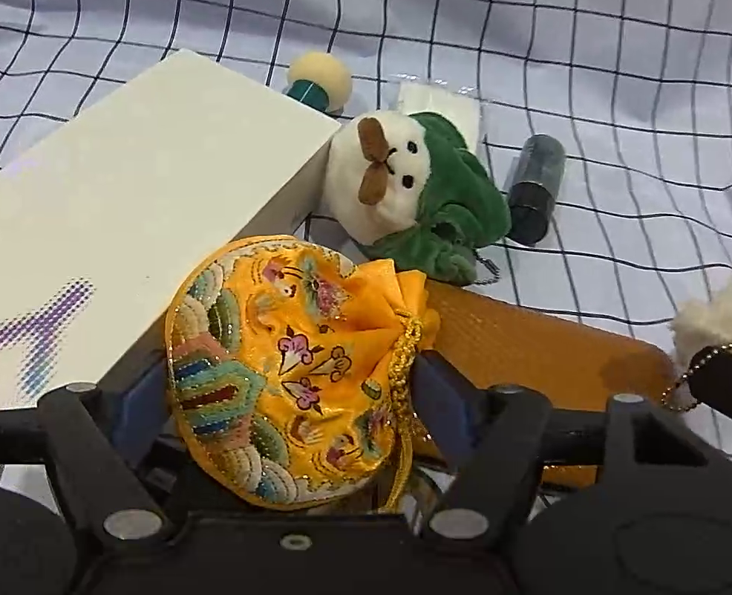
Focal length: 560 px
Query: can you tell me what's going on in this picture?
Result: a black gripper is at an embroidered yellow drawstring pouch, with a white box, a brown case, a plush toy and a few small items around it on a checked cloth.
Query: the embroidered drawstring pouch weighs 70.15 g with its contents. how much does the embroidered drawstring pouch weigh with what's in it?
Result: 70.15 g
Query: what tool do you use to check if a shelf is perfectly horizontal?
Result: a spirit level
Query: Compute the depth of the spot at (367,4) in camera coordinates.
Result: 33.1 centimeters.
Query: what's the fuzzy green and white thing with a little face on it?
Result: it's a small plush toy.
